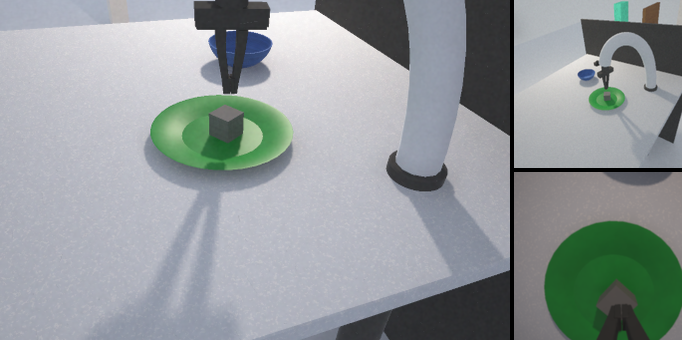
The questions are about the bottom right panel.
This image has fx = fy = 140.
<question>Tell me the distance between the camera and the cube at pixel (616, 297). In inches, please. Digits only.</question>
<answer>7.0</answer>
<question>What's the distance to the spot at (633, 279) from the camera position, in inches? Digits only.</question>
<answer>8.4</answer>
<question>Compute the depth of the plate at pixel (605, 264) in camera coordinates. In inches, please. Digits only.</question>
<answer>8.7</answer>
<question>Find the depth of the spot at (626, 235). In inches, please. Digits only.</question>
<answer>8.0</answer>
